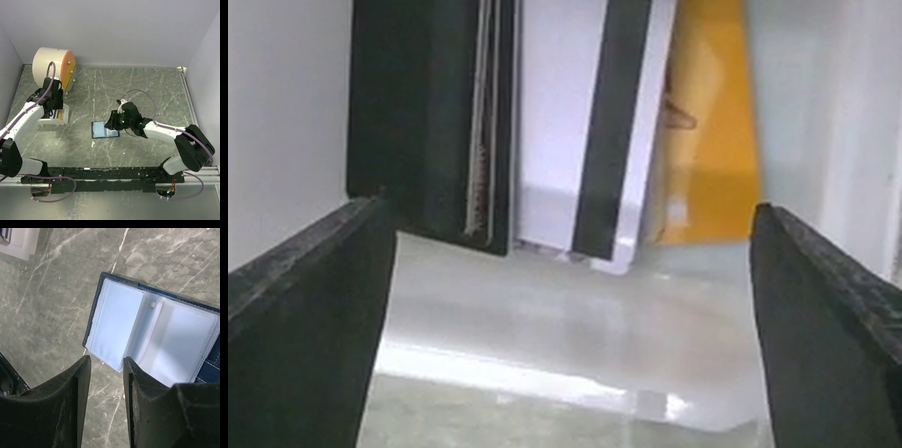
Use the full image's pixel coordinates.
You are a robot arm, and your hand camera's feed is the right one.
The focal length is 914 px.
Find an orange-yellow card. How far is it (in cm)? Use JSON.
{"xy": [712, 96], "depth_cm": 26.6}
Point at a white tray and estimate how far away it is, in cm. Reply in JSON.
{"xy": [238, 84], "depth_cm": 22.6}
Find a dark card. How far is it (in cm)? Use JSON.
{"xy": [419, 119], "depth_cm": 26.8}
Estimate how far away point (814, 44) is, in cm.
26.8
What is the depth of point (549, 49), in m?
0.258
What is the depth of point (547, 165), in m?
0.263
